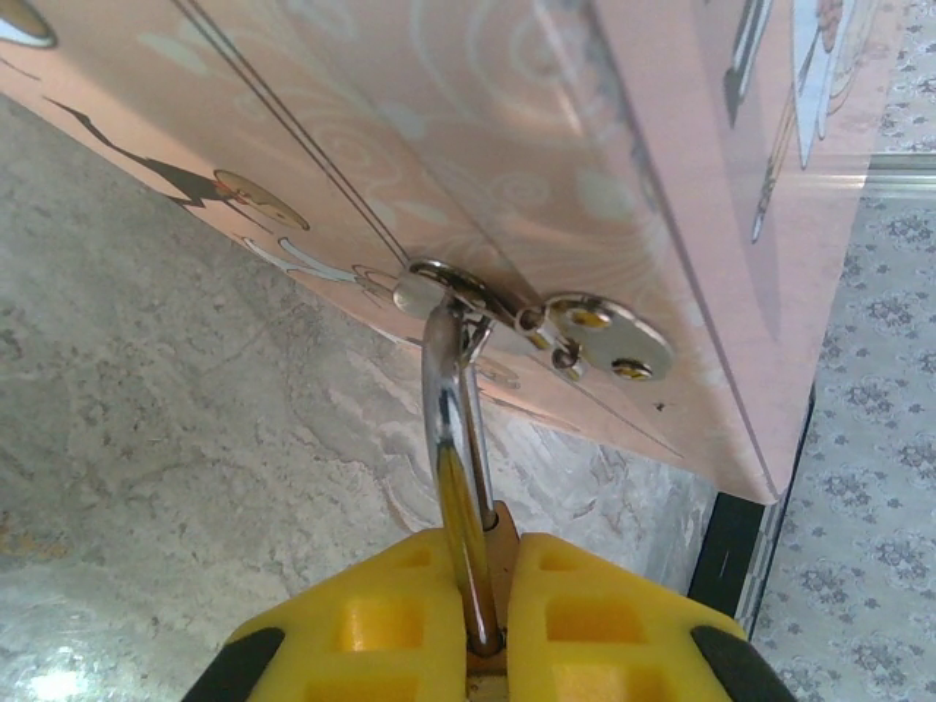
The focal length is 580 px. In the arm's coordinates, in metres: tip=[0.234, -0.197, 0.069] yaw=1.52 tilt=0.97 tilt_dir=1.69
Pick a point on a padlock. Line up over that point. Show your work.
Padlock: at (499, 563)
Going straight down, the gripper lands at: (271, 469)
Offset right in the image ~ -0.010 m (measured parallel to the ground, though from here the point appears right of the landing spot)
Offset up in the image ~ 0.011 m (measured parallel to the ground, though from here the point appears below the landing spot)
Image right, in the arm's axes = (cos(yaw), sin(yaw)) = (cos(1.52), sin(1.52)) = (0.051, 0.999)
Image up, in the arm's axes = (-sin(yaw), cos(yaw)) = (-0.999, 0.051)
Move = offset right * image right + offset up * image up = -0.010 * (0.051, 0.999) + 0.011 * (-0.999, 0.051) = (-0.011, -0.009) m
Goal = tip + move = (0.234, -0.197) + (-0.011, -0.009) = (0.223, -0.206) m
Distance to move = sqrt((-0.011)**2 + (-0.009)**2) = 0.014 m
Already lined up (within 0.02 m)? 0.014 < 0.02, so yes
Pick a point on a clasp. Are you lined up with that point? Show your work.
Clasp: at (585, 329)
Going straight down, the gripper lands at: (271, 469)
Offset right in the image ~ -0.002 m
Offset up in the image ~ 0.043 m
Image right, in the arm's axes = (cos(yaw), sin(yaw)) = (cos(1.52), sin(1.52)) = (0.051, 0.999)
Image up, in the arm's axes = (-sin(yaw), cos(yaw)) = (-0.999, 0.051)
Move = offset right * image right + offset up * image up = -0.002 * (0.051, 0.999) + 0.043 * (-0.999, 0.051) = (-0.043, 0.000) m
Goal = tip + move = (0.234, -0.197) + (-0.043, 0.000) = (0.191, -0.197) m
Distance to move = sqrt((-0.043)**2 + 0.000**2) = 0.043 m
Lined up (within 0.02 m)? 0.043 >= 0.02, so no
